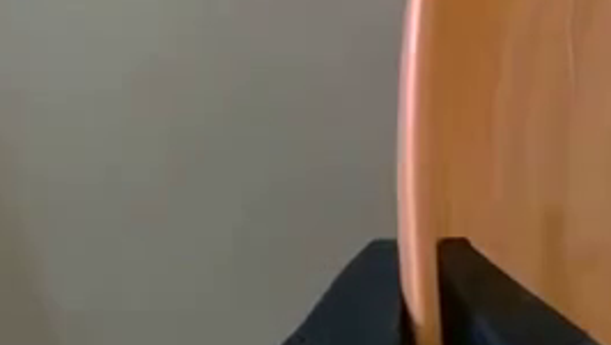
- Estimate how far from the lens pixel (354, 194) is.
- 16.5 centimeters
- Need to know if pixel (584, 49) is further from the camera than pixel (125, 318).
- No
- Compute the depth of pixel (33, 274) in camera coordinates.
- 16.9 centimeters
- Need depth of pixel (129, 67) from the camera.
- 16.4 centimeters
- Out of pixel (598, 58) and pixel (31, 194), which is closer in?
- Pixel (598, 58)
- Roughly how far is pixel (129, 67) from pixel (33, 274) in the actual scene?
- 5.1 centimeters
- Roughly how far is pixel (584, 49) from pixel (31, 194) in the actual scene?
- 11.9 centimeters
